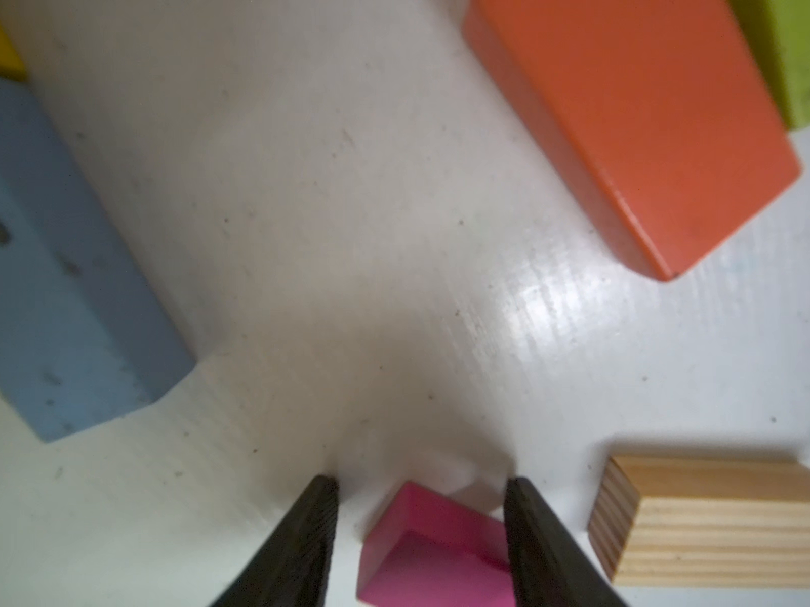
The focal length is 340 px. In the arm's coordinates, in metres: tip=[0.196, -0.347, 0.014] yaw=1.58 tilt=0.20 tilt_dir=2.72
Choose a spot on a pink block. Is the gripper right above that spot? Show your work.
Pink block: at (436, 549)
Where the gripper would land: (422, 493)
Gap right in the image ≈ 0.002 m
Gap up in the image ≈ -0.005 m
Image right, in the arm's axes = (cos(yaw), sin(yaw)) = (cos(1.58), sin(1.58)) = (-0.009, 1.000)
Image up, in the arm's axes = (-sin(yaw), cos(yaw)) = (-1.000, -0.009)
Move = gap right × image right + gap up × image up = 0.002 × (-0.009, 1.000) + (-0.005) × (-1.000, -0.009) = (0.005, 0.002) m
Goal = tip + move = (0.196, -0.347) + (0.005, 0.002) = (0.201, -0.345) m
Distance to move = √(0.005² + 0.002²) = 0.005 m
Lined up (within 0.02 m)? 0.005 < 0.02, so yes
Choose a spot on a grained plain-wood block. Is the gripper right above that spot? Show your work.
Grained plain-wood block: at (689, 521)
Where the gripper would land: (422, 493)
Gap right in the image ≈ 0.068 m
Gap up in the image ≈ -0.001 m
Image right, in the arm's axes = (cos(yaw), sin(yaw)) = (cos(1.58), sin(1.58)) = (-0.009, 1.000)
Image up, in the arm's axes = (-sin(yaw), cos(yaw)) = (-1.000, -0.009)
Move = gap right × image right + gap up × image up = 0.068 × (-0.009, 1.000) + (-0.001) × (-1.000, -0.009) = (0.000, 0.068) m
Goal = tip + move = (0.196, -0.347) + (0.000, 0.068) = (0.196, -0.279) m
Distance to move = √(0.000² + 0.068²) = 0.068 m
Lined up (within 0.02 m)? 0.068 ≥ 0.02, so no
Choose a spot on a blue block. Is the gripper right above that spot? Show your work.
Blue block: at (47, 304)
Where the gripper would land: (422, 493)
Gap right in the image ≈ -0.069 m
Gap up in the image ≈ 0.059 m
Image right, in the arm's axes = (cos(yaw), sin(yaw)) = (cos(1.58), sin(1.58)) = (-0.009, 1.000)
Image up, in the arm's axes = (-sin(yaw), cos(yaw)) = (-1.000, -0.009)
Move = gap right × image right + gap up × image up = -0.069 × (-0.009, 1.000) + 0.059 × (-1.000, -0.009) = (-0.058, -0.070) m
Goal = tip + move = (0.196, -0.347) + (-0.058, -0.070) = (0.138, -0.417) m
Distance to move = √((-0.058)² + (-0.070)²) = 0.091 m
Lined up (within 0.02 m)? 0.091 ≥ 0.02, so no
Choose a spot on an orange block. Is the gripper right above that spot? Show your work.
Orange block: at (632, 85)
Where the gripper would land: (422, 493)
Gap right in the image ≈ 0.032 m
Gap up in the image ≈ 0.092 m
Image right, in the arm's axes = (cos(yaw), sin(yaw)) = (cos(1.58), sin(1.58)) = (-0.009, 1.000)
Image up, in the arm's axes = (-sin(yaw), cos(yaw)) = (-1.000, -0.009)
Move = gap right × image right + gap up × image up = 0.032 × (-0.009, 1.000) + 0.092 × (-1.000, -0.009) = (-0.092, 0.031) m
Goal = tip + move = (0.196, -0.347) + (-0.092, 0.031) = (0.104, -0.316) m
Distance to move = √((-0.092)² + 0.031²) = 0.097 m
Lined up (within 0.02 m)? 0.097 ≥ 0.02, so no
